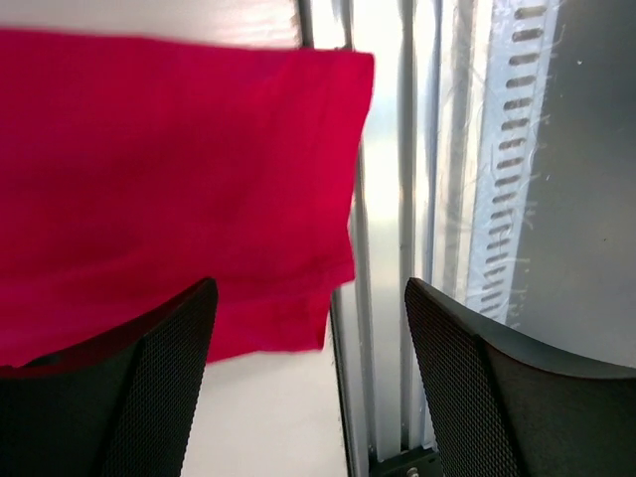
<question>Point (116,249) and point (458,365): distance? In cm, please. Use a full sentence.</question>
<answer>Taking depth into account, point (116,249) and point (458,365) are 13.9 cm apart.</answer>
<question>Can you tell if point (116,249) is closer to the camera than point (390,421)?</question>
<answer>yes</answer>
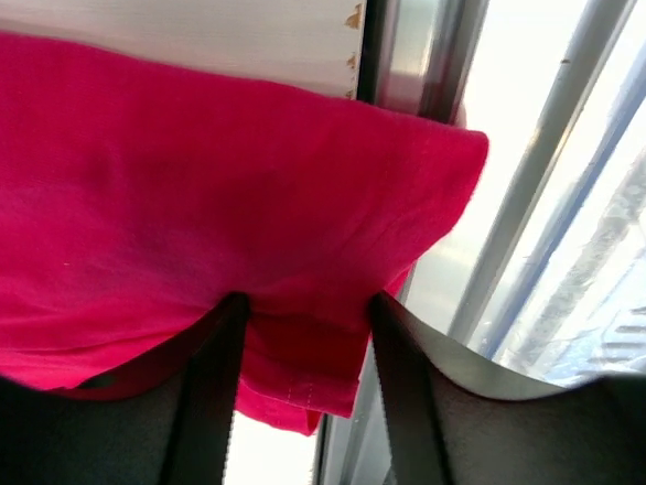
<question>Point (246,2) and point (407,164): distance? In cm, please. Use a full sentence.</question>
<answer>Taking depth into account, point (246,2) and point (407,164) are 4.9 cm apart.</answer>
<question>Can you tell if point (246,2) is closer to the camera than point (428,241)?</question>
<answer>yes</answer>
